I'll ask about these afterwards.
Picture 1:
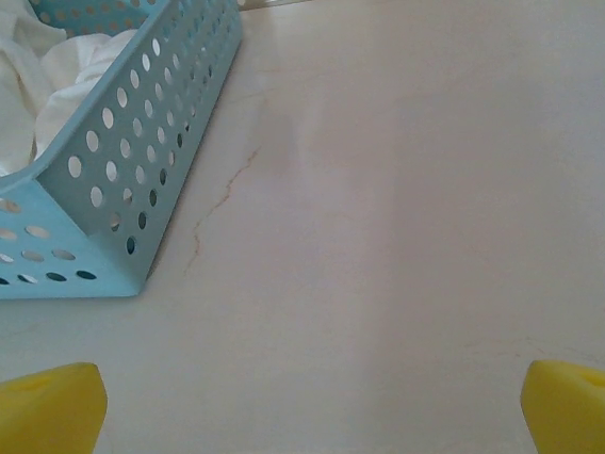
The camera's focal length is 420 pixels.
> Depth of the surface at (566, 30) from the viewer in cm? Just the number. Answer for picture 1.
28.7
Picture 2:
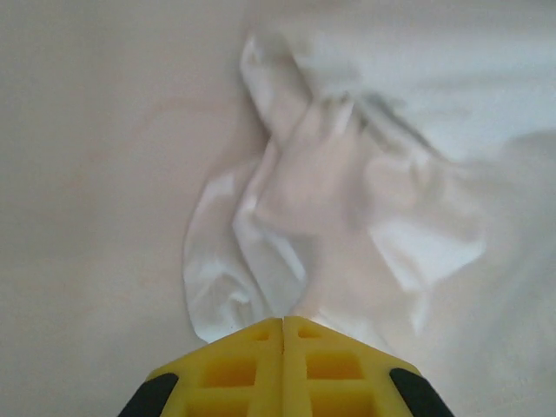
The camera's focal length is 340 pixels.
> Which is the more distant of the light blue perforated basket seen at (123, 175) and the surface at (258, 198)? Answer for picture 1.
surface at (258, 198)
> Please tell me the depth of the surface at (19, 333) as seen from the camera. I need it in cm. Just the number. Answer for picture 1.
19.4
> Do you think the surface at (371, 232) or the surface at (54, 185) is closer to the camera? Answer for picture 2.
surface at (54, 185)
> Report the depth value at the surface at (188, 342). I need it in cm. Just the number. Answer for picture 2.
16.6
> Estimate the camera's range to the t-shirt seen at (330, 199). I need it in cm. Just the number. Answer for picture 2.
21.2
